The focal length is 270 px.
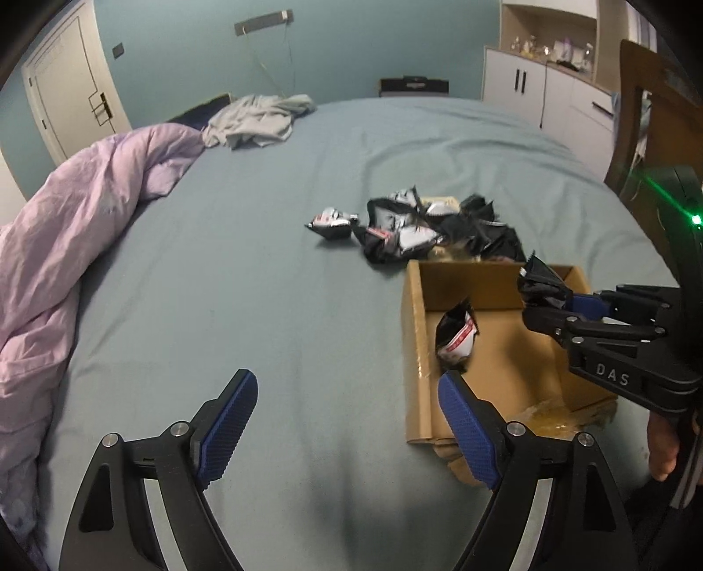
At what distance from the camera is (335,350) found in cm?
25.6

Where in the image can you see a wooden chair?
(655,120)

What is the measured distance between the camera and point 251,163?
1.672ft

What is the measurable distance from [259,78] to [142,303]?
164.2 cm

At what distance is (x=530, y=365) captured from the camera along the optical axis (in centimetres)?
22.4

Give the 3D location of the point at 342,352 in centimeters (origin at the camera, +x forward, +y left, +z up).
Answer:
(25.5, 0.7, -5.1)

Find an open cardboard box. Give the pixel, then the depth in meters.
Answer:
(505, 347), 0.238 meters

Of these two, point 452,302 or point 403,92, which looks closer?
point 452,302

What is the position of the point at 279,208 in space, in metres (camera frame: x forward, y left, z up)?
(0.393, 0.107, 0.140)

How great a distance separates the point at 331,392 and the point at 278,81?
1.79m

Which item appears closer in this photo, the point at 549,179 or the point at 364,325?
the point at 364,325

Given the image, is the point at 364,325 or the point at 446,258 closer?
the point at 364,325

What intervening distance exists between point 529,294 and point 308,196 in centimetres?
34.4

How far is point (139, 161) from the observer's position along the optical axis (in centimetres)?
42.8

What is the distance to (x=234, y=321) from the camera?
284 millimetres

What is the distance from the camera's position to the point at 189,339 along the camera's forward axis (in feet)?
0.90

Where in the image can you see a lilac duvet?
(75, 237)

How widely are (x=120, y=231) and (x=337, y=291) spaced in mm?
523

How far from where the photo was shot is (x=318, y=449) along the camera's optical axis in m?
0.21

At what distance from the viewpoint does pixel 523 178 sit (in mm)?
397
